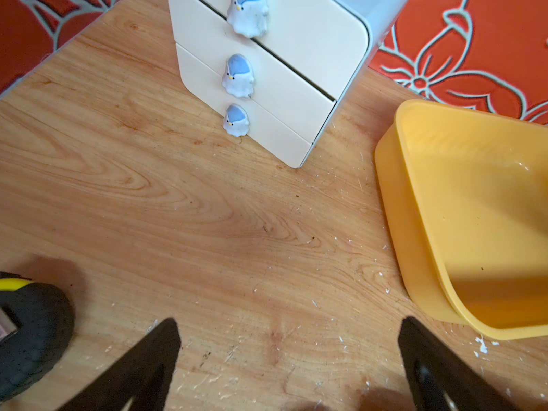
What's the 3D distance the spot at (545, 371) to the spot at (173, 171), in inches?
18.8
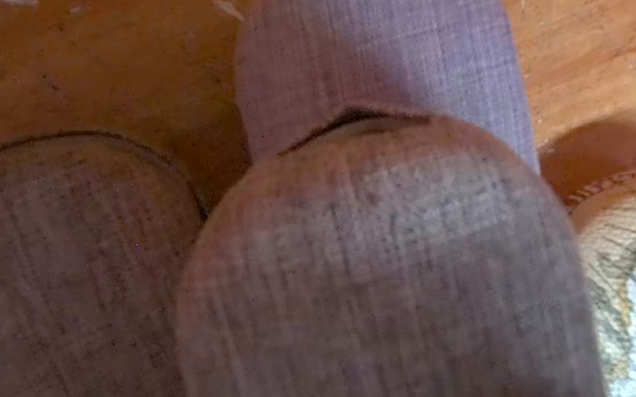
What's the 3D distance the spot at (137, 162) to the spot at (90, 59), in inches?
1.4
